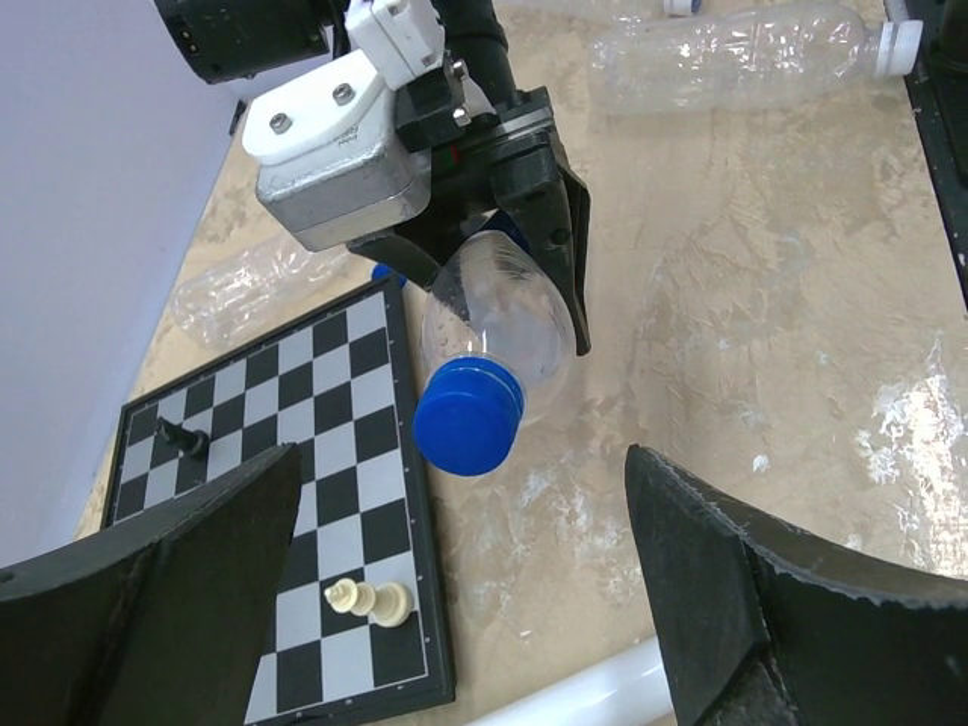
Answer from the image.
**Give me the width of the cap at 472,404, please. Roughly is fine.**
1 inch

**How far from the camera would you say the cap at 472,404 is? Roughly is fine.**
6 inches

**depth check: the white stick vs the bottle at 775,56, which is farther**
the bottle

